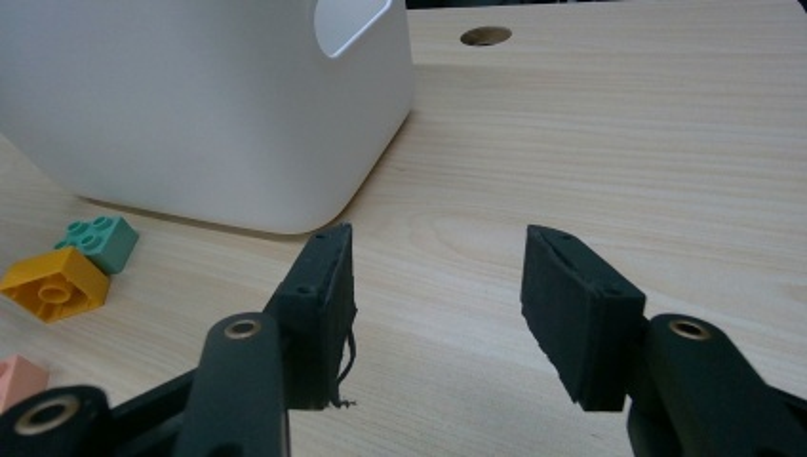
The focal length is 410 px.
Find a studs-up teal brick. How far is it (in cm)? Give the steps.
Location: (105, 237)
Edge pixels: (70, 223), (128, 252)
Apparent span = √((128 − 70)² + (252 − 223)²) = 65 px
Physical span ≈ 3.9 cm
Depth = focal length × physical span ÷ apparent span = 410 × 3.9 ÷ 65 = 24.6 cm
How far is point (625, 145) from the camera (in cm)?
24.9
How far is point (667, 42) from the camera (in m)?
0.330
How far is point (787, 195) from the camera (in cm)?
20.2
